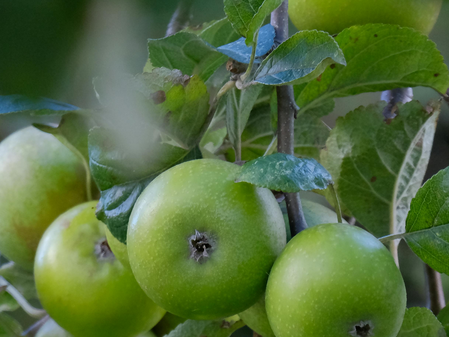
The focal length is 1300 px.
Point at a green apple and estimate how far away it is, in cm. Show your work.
Pixel: (203, 239)
Edges: (192, 318), (216, 160)
Apparent span = √((216 - 192)² + (318 - 160)²) = 160 px
Actual span ≈ 6.2 cm
Depth = focal length × actual span / apparent span = 1300 × 6.2 / 160 = 50.4 cm
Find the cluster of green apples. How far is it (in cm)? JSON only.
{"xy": [172, 274], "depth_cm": 51.2}
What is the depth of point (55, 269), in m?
0.60
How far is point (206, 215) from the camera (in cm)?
50.3
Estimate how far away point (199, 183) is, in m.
0.51
